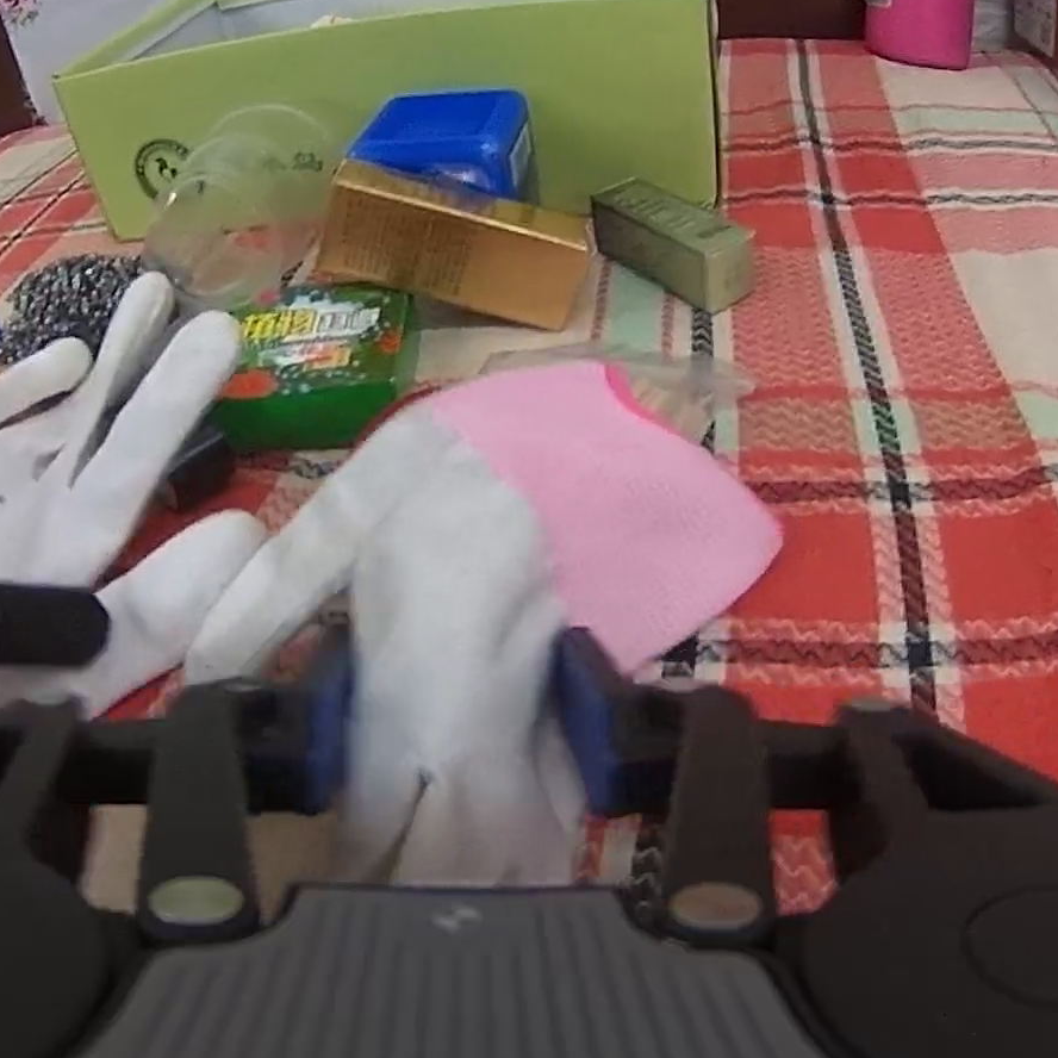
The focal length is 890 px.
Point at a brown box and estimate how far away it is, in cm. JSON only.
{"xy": [481, 253], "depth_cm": 26.7}
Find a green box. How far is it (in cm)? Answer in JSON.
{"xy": [586, 17], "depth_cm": 28.0}
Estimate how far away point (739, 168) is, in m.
0.35
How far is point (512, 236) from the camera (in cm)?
26.2
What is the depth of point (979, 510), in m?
0.19
